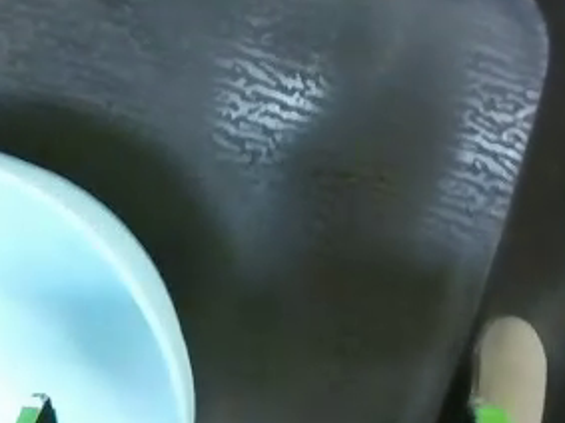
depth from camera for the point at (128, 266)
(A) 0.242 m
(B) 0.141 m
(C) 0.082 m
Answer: (B)
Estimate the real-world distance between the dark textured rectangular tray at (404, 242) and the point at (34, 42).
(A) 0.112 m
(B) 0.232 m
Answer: (A)
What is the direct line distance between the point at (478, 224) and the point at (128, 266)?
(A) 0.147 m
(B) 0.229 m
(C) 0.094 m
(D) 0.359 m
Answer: (C)
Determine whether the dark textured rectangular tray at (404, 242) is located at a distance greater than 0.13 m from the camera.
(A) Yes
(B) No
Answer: (A)
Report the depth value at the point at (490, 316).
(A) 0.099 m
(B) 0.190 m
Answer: (B)
